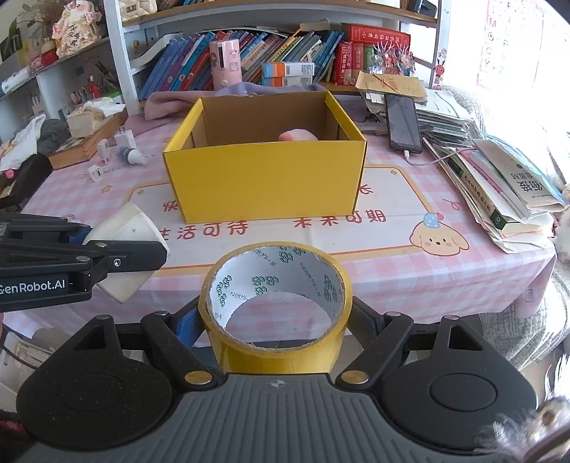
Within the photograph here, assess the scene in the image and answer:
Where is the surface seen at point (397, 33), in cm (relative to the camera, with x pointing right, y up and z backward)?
(39.5, 66.0, -60.5)

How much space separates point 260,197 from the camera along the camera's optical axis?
340 mm

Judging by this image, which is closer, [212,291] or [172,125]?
[212,291]

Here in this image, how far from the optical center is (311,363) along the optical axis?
0.330 feet

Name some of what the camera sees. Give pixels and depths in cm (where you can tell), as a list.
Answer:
- phone (402,120): 49.9 cm
- small spray bottle (130,154): 48.1 cm
- yellow tape roll (276,310): 31.0 cm
- pink soft toy (297,136)
- open yellow cardboard box (265,177): 31.7 cm
- bookshelf (249,57): 66.4 cm

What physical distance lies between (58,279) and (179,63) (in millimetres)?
825

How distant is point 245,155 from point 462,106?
987 millimetres

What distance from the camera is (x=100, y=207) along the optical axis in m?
0.411

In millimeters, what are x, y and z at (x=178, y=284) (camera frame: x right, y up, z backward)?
(-116, -56, -302)

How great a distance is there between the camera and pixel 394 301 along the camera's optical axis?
12.59 inches

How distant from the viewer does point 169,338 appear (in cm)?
7.3

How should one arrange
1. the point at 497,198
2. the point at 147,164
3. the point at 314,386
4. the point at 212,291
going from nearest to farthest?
the point at 314,386, the point at 212,291, the point at 497,198, the point at 147,164

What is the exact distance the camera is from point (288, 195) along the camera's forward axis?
1.118 feet

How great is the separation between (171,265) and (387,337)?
29.7cm

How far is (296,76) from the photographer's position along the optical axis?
66.7 centimetres

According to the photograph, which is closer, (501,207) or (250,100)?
(501,207)

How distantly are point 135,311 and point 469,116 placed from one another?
32.56 inches

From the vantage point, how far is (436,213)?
1.228 ft
